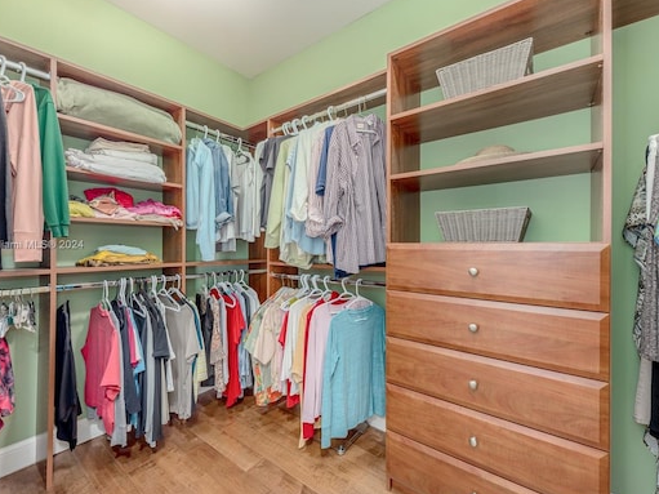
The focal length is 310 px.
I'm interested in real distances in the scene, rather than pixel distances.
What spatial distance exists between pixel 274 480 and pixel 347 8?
285 centimetres

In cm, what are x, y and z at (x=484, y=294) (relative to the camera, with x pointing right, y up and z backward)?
(61, -19, -123)

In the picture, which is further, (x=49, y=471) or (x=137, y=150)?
(x=137, y=150)

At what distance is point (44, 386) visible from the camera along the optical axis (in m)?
1.71

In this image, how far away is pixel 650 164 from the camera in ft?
3.74

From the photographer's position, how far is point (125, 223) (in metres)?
1.89

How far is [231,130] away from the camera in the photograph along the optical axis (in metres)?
2.52

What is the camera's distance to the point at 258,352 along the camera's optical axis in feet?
6.67

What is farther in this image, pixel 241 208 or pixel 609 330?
pixel 241 208

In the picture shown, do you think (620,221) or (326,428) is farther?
(326,428)

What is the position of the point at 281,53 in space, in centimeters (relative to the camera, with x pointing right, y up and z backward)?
(-39, 158, -255)

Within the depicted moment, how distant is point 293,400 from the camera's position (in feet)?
6.66

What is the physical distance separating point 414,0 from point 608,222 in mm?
1727

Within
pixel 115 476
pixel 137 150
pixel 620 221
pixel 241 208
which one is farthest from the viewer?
pixel 241 208

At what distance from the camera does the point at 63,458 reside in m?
1.78

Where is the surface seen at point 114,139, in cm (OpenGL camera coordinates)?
(-134, 67, -195)

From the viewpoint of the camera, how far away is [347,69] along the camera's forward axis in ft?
7.35

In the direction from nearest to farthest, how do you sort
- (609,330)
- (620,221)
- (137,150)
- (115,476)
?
1. (609,330)
2. (620,221)
3. (115,476)
4. (137,150)

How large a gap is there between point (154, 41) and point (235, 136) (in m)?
0.81

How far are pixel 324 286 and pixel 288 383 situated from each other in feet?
2.19

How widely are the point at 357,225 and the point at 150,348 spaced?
138 centimetres

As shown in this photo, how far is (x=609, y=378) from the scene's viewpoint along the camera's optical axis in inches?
39.6

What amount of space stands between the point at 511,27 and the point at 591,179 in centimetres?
76
